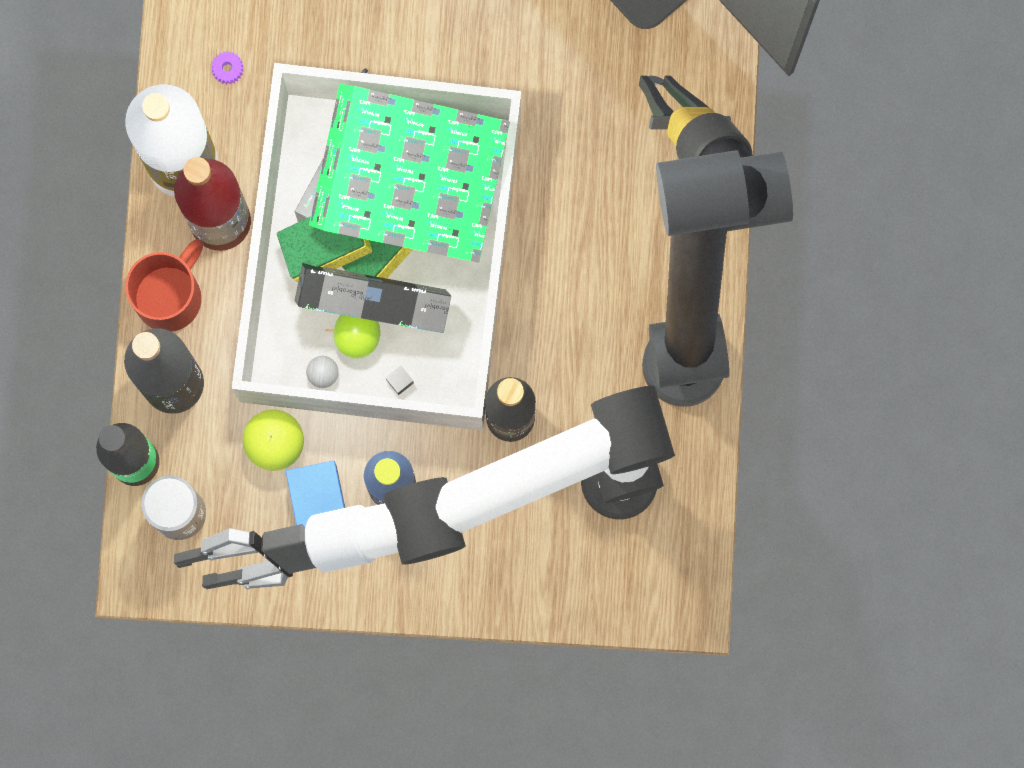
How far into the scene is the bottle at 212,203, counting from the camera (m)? roughly 3.75 metres
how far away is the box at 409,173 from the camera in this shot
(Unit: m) roughly 3.79 metres
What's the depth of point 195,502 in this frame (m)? roughly 3.80 metres
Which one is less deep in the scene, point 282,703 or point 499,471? point 499,471
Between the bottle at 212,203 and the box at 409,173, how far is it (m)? roughly 0.24 metres
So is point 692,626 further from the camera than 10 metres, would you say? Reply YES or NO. NO
